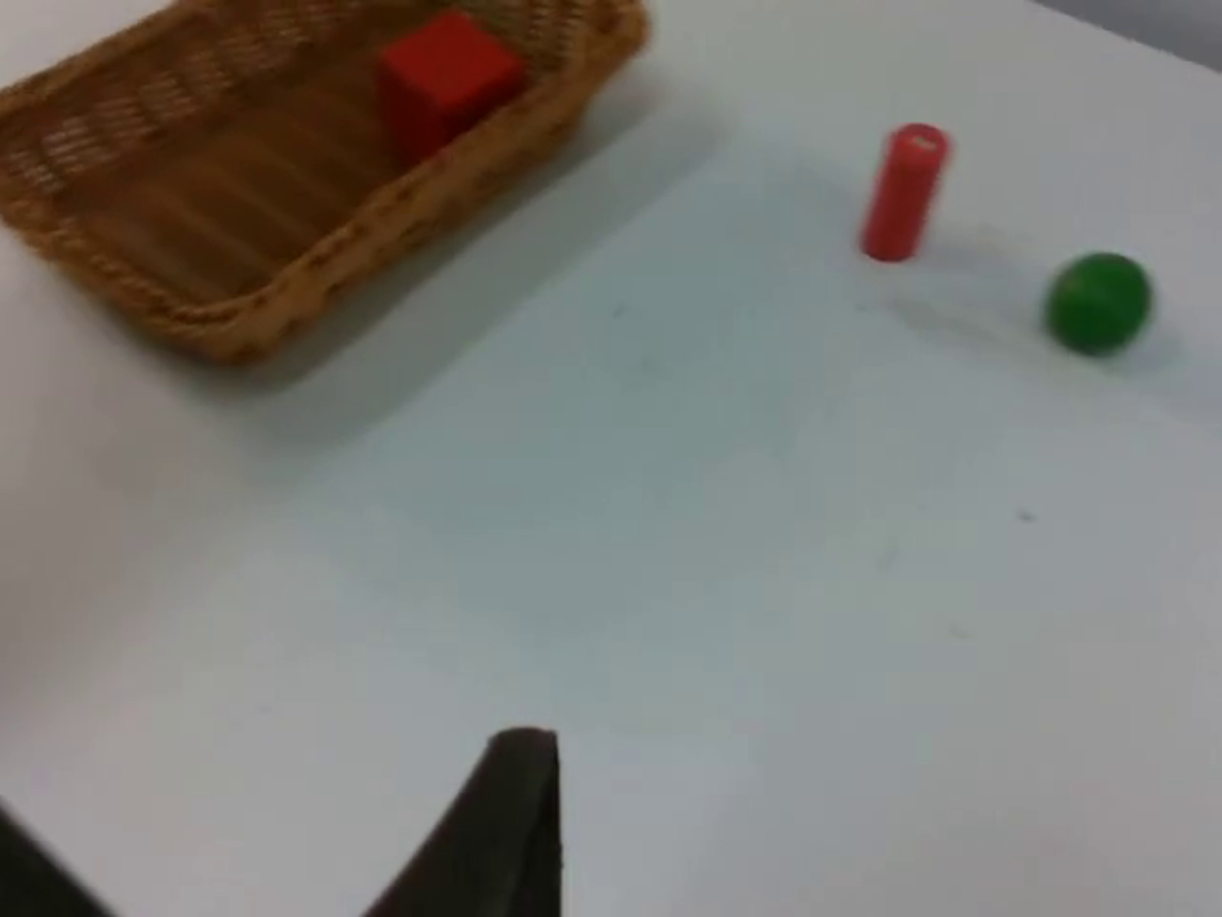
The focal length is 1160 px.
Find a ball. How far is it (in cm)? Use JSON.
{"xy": [1098, 304], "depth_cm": 49.6}
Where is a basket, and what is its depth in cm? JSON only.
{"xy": [251, 325], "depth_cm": 45.4}
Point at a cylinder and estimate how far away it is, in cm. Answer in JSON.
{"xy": [902, 191], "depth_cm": 52.2}
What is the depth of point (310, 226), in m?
0.547
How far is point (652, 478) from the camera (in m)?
0.477
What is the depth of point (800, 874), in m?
0.381
